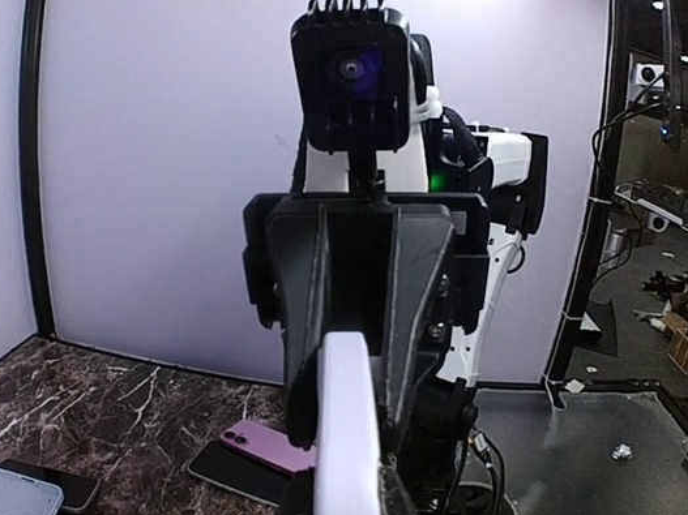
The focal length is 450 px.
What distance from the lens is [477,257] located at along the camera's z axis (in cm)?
18.6

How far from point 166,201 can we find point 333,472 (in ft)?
2.343

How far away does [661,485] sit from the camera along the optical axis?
48.8 centimetres

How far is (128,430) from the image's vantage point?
0.556 metres

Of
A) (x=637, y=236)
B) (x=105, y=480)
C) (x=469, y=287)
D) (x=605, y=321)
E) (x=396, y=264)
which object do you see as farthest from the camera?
(x=605, y=321)

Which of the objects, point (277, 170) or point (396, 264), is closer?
point (396, 264)

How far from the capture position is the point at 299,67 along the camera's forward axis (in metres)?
0.133

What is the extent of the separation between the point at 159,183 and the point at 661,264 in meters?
5.019

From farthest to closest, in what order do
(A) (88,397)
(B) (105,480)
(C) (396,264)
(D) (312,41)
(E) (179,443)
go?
(A) (88,397) > (E) (179,443) > (B) (105,480) > (C) (396,264) > (D) (312,41)

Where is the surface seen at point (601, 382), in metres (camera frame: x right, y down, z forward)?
(0.501, 0.245, 0.754)

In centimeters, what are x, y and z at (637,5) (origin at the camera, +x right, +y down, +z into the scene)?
(46.2, -39.0, 51.9)

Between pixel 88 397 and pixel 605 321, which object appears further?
pixel 605 321

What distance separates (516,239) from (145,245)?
0.601 m

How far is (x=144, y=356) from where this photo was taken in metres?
0.814

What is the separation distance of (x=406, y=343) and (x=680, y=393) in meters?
2.766

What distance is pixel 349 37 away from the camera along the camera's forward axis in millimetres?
122

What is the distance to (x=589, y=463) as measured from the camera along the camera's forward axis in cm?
55.1

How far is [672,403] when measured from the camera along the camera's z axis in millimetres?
676

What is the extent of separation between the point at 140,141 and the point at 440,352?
0.673 m

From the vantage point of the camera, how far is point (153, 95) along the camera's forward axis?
0.659 m

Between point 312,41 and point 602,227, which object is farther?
point 602,227

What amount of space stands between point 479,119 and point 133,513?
0.698 metres

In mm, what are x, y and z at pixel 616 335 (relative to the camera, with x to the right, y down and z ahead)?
(1870, 540, 2658)
